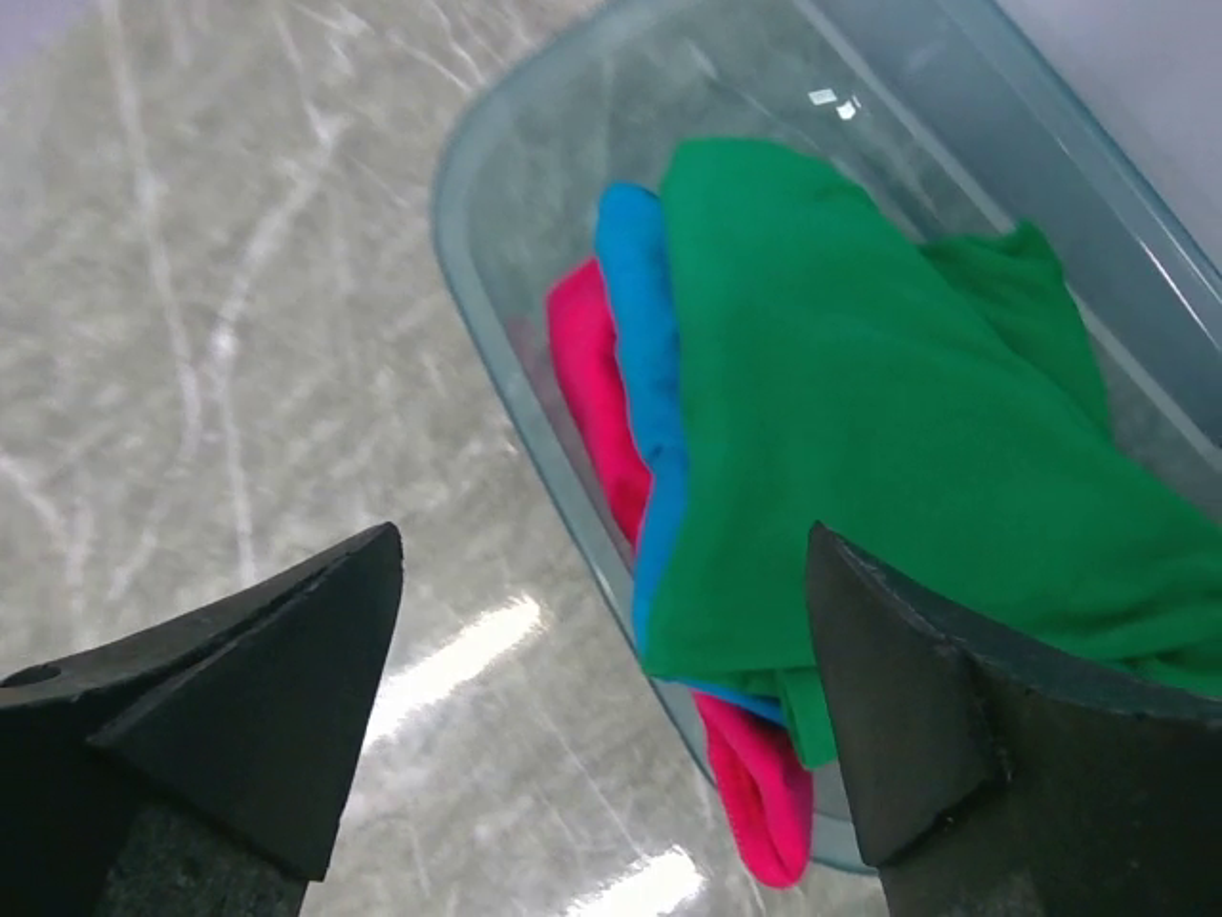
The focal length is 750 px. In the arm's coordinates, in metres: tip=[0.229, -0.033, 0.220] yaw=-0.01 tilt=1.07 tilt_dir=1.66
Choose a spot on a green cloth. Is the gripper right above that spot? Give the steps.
Green cloth: at (892, 392)
Going straight down, the gripper lands at: (660, 564)
Error right in the picture: about 0.071 m
Error up in the picture: about 0.054 m
Picture right, in the arm's axes = (cos(yaw), sin(yaw)) = (cos(-0.01), sin(-0.01)) = (1.000, -0.010)
Picture up, in the arm's axes = (-sin(yaw), cos(yaw)) = (0.010, 1.000)
Move = error right * picture right + error up * picture up = 0.071 * (1.000, -0.010) + 0.054 * (0.010, 1.000) = (0.072, 0.053) m
New position = tip + move = (0.229, -0.033) + (0.072, 0.053) = (0.301, 0.020) m
Length of the move = sqrt(0.072^2 + 0.053^2) = 0.089 m
Lined up (within 0.02 m)? 0.089 >= 0.02, so no
